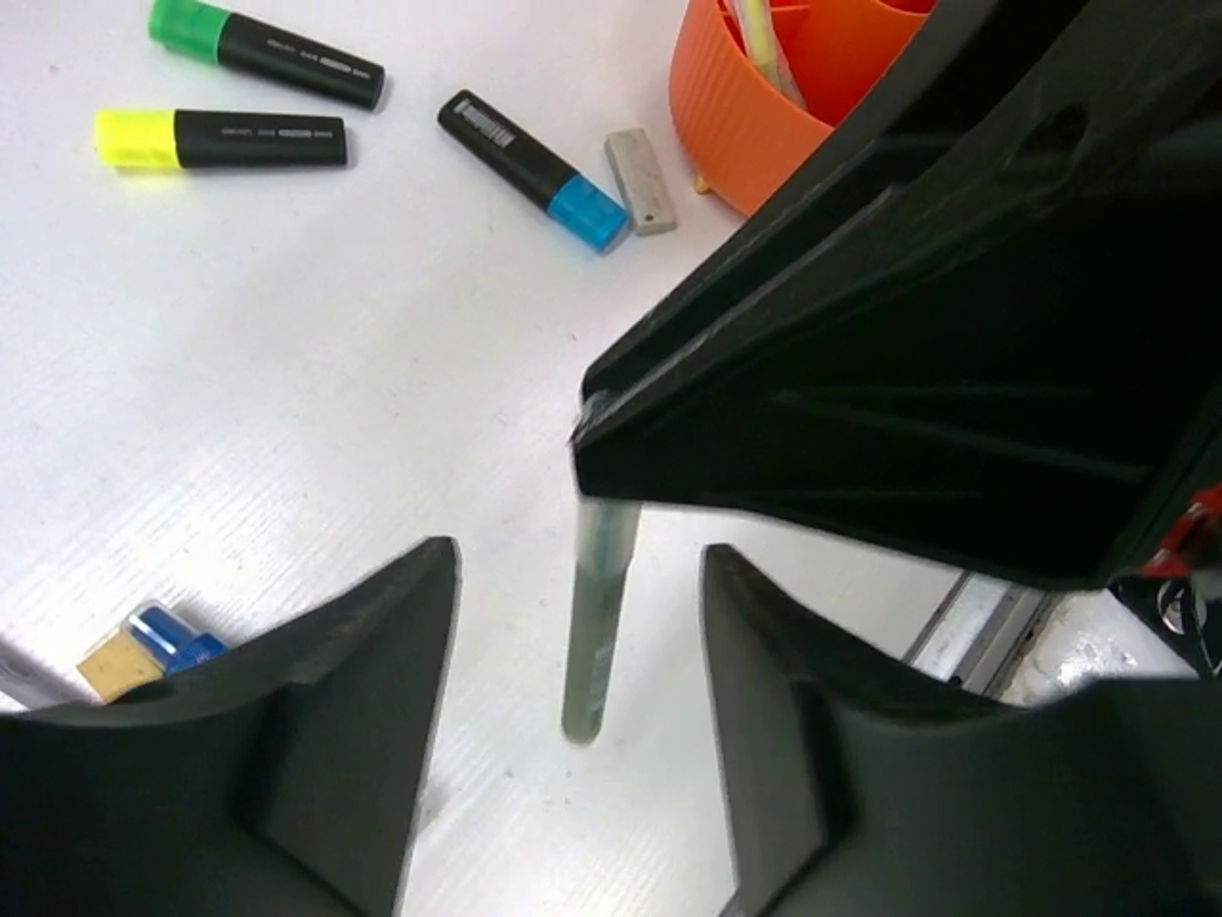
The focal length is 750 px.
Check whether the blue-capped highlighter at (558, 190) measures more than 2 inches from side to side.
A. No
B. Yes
A

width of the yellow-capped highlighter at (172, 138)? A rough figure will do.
1 inch

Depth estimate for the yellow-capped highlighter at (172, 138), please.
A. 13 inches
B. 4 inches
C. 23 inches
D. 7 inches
A

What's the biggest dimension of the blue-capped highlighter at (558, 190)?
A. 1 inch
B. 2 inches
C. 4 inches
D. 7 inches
C

